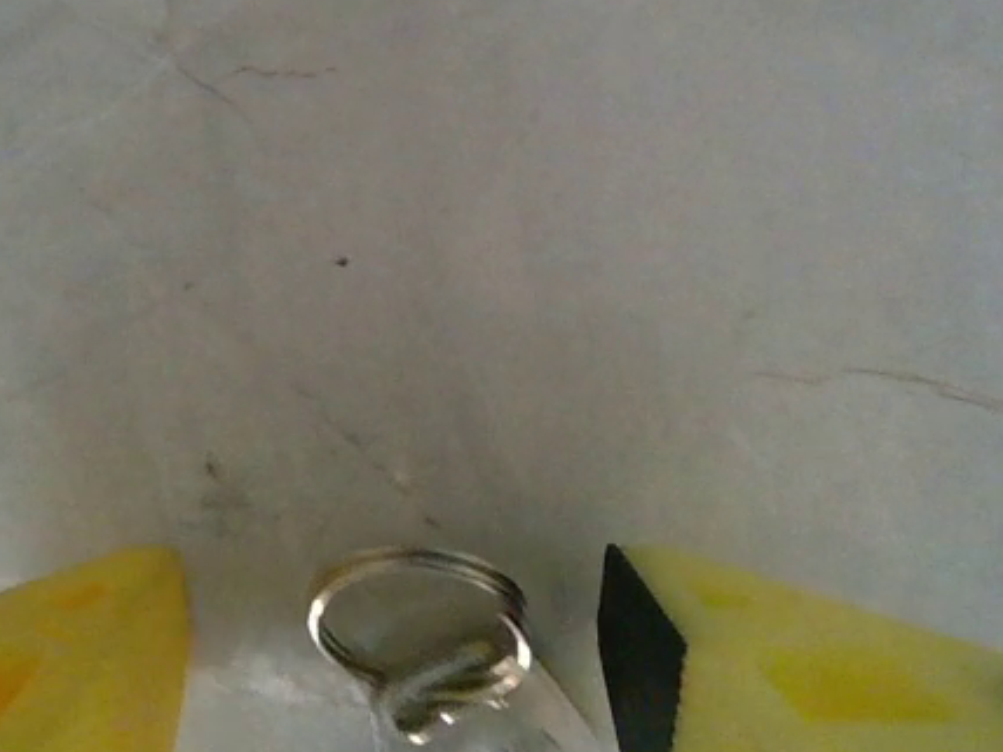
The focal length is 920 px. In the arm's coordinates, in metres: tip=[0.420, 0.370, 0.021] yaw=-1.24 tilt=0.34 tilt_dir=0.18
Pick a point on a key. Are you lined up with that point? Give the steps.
Key: pixel (448, 713)
Where the gripper would land: (394, 586)
Error right in the picture ≈ 0.005 m
Error up in the picture ≈ -0.016 m
Picture right, in the arm's axes = (cos(yaw), sin(yaw)) = (cos(-1.24), sin(-1.24)) = (0.325, -0.946)
Picture up, in the arm's axes = (-sin(yaw), cos(yaw)) = (0.946, 0.325)
Move = error right * picture right + error up * picture up = 0.005 * (0.325, -0.946) + (-0.016) * (0.946, 0.325) = (-0.014, -0.010) m
Target = tip + move = (0.420, 0.370) + (-0.014, -0.010) = (0.406, 0.360) m
Length of the move = sqrt((-0.014)^2 + (-0.010)^2) = 0.017 m
Lined up (within 0.02 m)? 0.017 < 0.02, so yes
